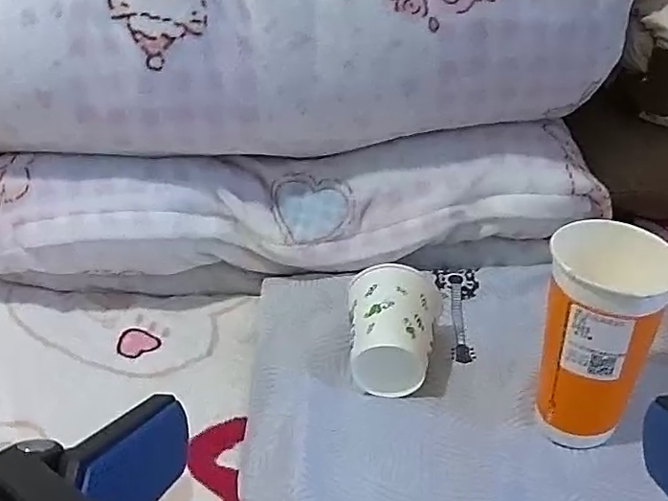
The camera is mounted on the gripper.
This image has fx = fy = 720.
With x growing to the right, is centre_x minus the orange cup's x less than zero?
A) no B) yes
B
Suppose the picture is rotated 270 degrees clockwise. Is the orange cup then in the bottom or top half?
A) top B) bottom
A
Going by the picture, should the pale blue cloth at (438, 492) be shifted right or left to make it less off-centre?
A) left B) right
A
